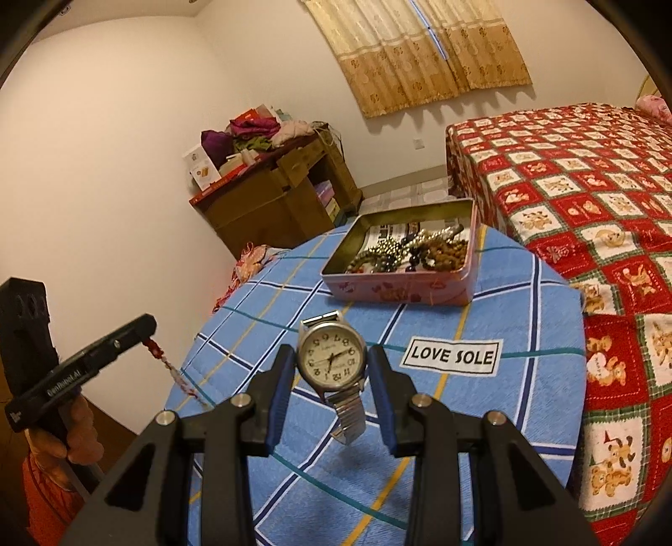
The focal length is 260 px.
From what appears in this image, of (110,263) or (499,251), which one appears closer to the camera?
(499,251)

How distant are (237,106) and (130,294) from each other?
1767 millimetres

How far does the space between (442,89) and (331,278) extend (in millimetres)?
2006

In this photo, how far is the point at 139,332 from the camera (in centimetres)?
16.0

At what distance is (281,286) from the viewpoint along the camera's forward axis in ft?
1.528

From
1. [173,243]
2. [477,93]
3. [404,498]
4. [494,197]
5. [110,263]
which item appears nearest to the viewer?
[404,498]

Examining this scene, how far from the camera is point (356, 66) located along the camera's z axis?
56.60 inches

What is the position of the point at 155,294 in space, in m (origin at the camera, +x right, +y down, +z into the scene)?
(-0.864, 0.037, 1.079)

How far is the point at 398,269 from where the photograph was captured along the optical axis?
0.347 metres

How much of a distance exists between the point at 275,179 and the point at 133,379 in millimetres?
1183

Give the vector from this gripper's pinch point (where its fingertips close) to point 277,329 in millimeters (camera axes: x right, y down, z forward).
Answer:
(-78, 28, 251)

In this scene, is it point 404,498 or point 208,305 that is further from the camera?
point 208,305

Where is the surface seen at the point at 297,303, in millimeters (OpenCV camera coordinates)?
(-48, 26, 405)

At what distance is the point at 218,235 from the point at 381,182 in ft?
4.894

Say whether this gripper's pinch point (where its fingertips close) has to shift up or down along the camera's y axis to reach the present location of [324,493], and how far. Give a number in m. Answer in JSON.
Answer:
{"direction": "down", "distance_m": 0.133}

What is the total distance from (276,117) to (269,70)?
21.65 inches

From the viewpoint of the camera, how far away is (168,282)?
1158mm

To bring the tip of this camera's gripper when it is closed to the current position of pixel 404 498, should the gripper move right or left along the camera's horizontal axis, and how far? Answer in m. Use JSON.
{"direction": "right", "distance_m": 0.054}

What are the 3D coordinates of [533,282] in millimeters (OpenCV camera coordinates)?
(203, -5, 195)

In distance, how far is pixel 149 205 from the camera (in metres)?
1.075

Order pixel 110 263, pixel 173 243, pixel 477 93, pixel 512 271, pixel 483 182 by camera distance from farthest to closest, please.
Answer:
pixel 477 93 → pixel 173 243 → pixel 110 263 → pixel 483 182 → pixel 512 271

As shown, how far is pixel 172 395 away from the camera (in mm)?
357

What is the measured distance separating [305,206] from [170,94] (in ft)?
4.272

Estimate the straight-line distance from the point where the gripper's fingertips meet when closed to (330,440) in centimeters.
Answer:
13.1

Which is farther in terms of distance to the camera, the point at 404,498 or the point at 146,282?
the point at 146,282

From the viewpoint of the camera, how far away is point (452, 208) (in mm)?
325

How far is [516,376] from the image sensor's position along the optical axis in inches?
6.14
